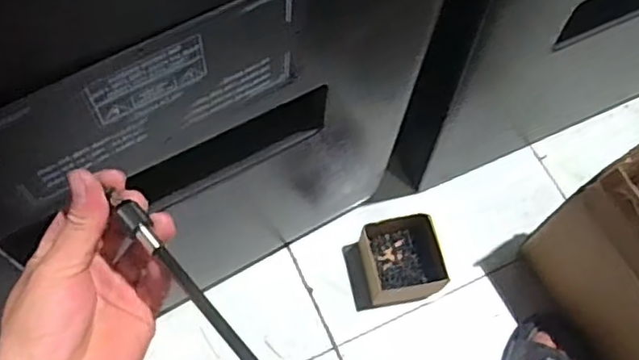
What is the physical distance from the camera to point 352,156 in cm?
87.1

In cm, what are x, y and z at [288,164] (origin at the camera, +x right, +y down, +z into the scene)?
(-4.5, -2.3, 91.3)

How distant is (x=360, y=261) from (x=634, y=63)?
1.536ft

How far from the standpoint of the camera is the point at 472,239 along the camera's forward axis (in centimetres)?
92.9

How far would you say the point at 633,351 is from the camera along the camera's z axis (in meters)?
0.702

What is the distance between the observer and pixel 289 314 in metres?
0.839

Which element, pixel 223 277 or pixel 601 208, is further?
pixel 223 277

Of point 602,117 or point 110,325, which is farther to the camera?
point 602,117

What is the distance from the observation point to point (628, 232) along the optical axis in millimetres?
659

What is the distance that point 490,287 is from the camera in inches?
34.09

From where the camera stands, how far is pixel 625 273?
67.4 centimetres

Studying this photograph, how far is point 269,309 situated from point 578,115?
0.527 meters

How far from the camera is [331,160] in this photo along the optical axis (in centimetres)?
88.8

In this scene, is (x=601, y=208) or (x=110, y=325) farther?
(x=601, y=208)

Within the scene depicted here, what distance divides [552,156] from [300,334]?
453mm

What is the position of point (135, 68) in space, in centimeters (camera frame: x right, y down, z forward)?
(-11.1, -6.8, 38.3)

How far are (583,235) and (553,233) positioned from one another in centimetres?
4.8

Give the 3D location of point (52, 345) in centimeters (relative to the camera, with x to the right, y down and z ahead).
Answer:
(-13.2, 8.2, 31.2)

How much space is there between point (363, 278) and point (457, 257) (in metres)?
0.147

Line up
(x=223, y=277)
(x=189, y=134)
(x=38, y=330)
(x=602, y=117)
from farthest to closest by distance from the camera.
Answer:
(x=602, y=117)
(x=223, y=277)
(x=189, y=134)
(x=38, y=330)

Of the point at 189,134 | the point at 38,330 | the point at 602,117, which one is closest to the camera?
the point at 38,330

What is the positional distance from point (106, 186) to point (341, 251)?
1.871 ft

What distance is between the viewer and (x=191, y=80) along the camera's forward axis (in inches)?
16.64
